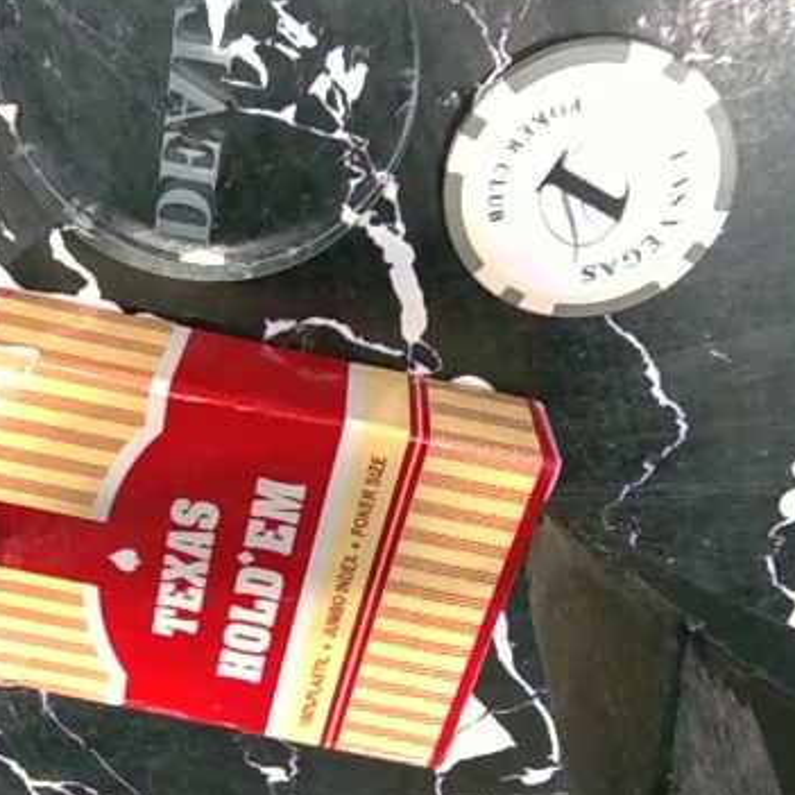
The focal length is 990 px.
Say the depth of the white chip at (x=594, y=152). In meters, please. -> The white chip at (x=594, y=152) has a depth from the camera of 0.133 meters.
check: width of the white chip at (x=594, y=152) < 0.02 meters? Reply YES or NO. -> NO
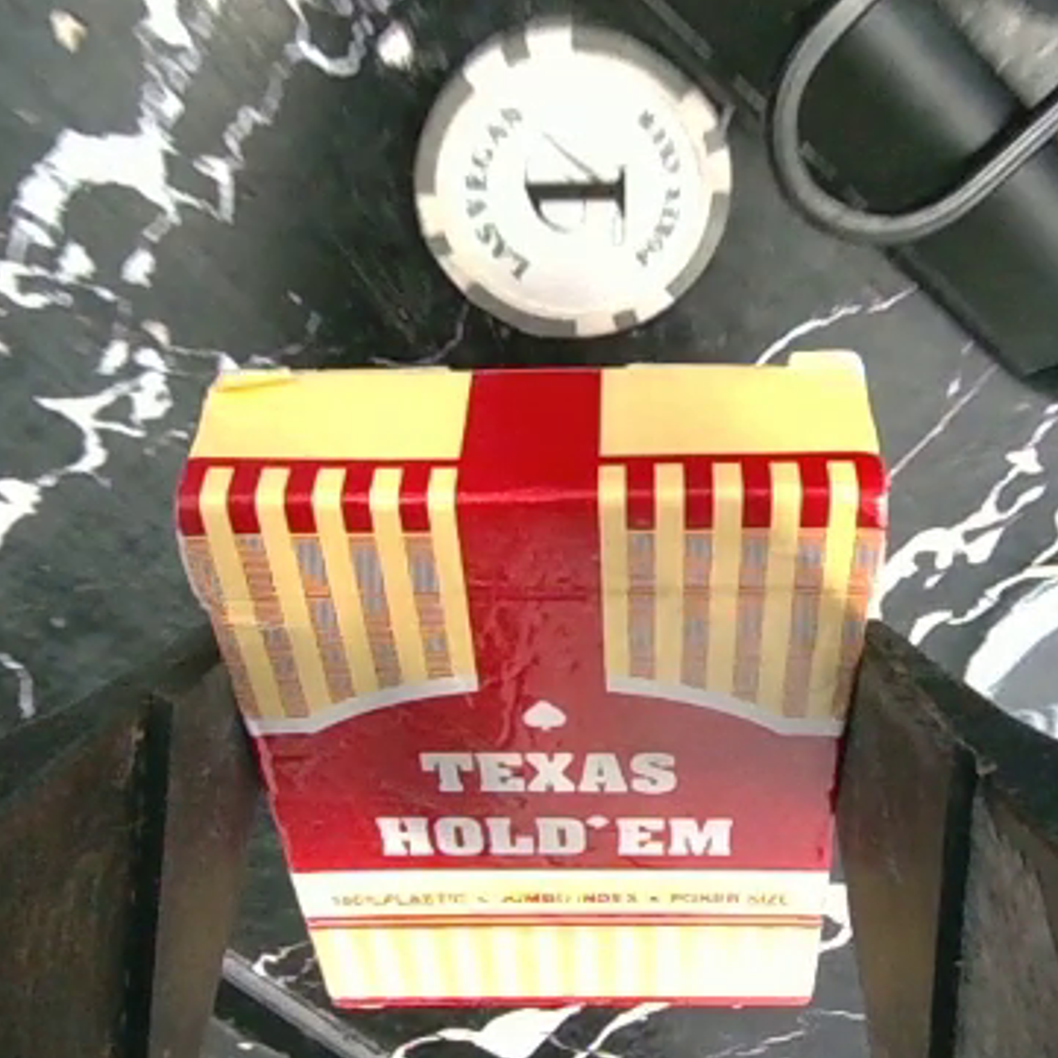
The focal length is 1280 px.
Say the depth of the white chip at (x=570, y=174). In meters, please. -> The white chip at (x=570, y=174) has a depth from the camera of 0.160 meters.
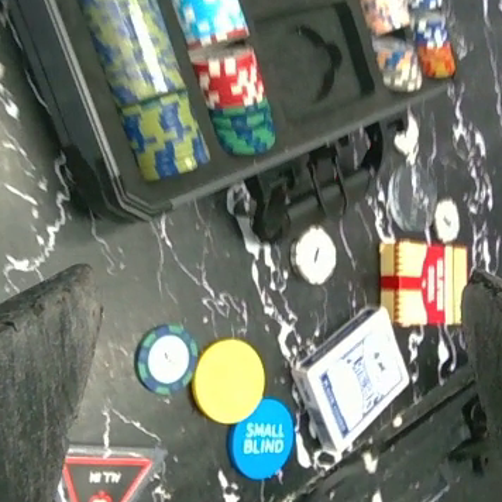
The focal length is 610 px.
Say the depth of the blue button. In meters, please. -> The blue button has a depth from the camera of 0.396 meters.
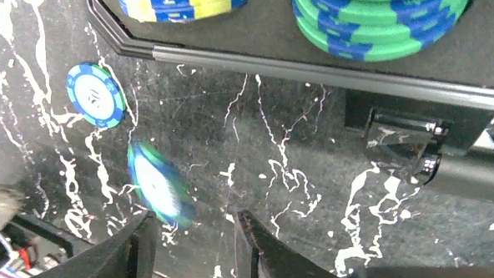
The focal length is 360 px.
Say the depth of the chip at (x=98, y=97). In meters, please. -> The chip at (x=98, y=97) has a depth from the camera of 0.211 meters.
